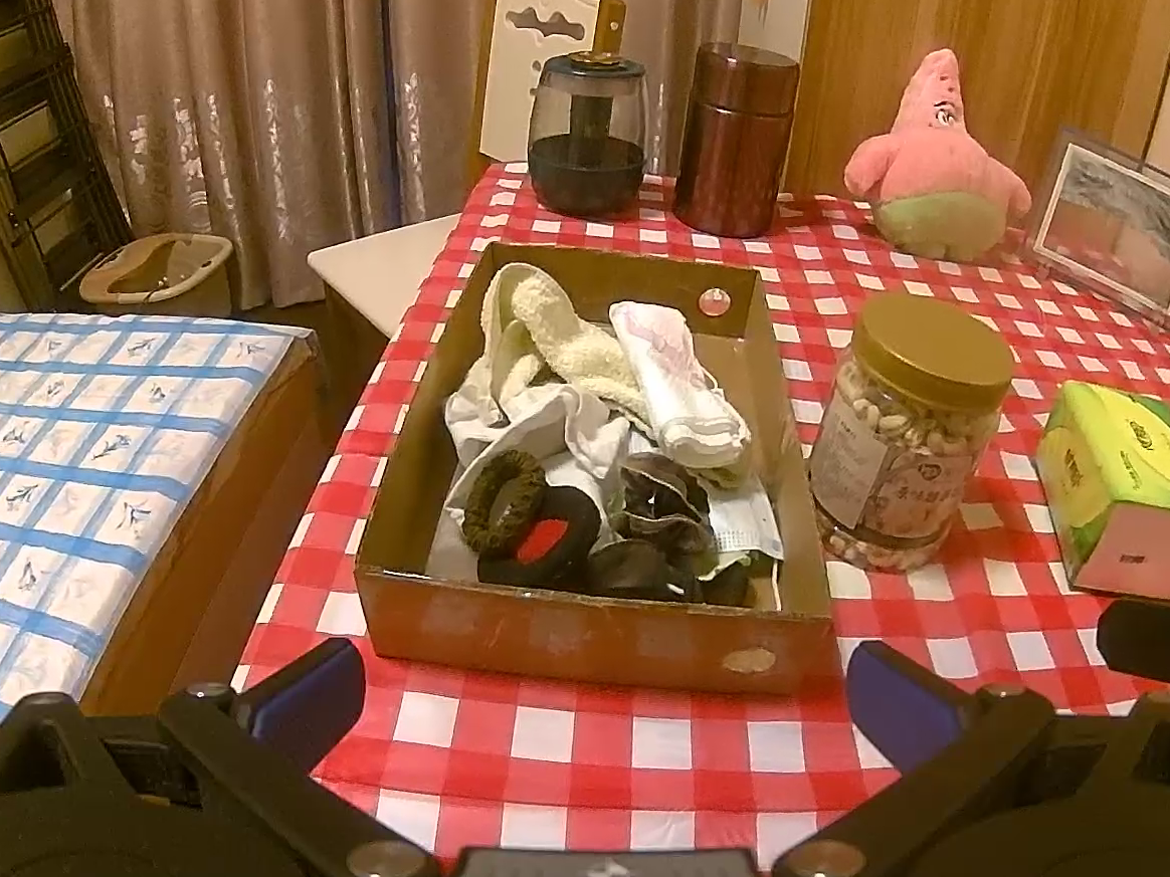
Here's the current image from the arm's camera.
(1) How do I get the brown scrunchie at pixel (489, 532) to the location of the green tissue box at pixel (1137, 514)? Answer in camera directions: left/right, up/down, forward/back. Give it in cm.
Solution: Right: 37 cm / up: 0 cm / back: 1 cm
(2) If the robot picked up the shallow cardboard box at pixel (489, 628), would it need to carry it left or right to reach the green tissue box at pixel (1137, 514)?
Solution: Right
